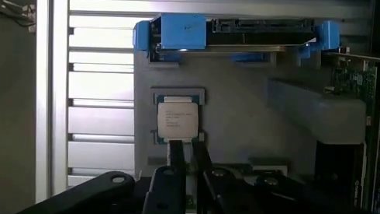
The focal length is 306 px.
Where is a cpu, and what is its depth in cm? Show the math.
Pixel: (177, 118)
Endpoints: (157, 122), (198, 122)
Span in the image = 198 - 157 = 41 px
Actual span: about 4.2 cm
Depth = focal length * actual span / span in the image = 306 * 4.2 / 41 = 31.3 cm
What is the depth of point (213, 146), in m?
0.334
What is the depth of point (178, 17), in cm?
17.6
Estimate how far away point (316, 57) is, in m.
0.292
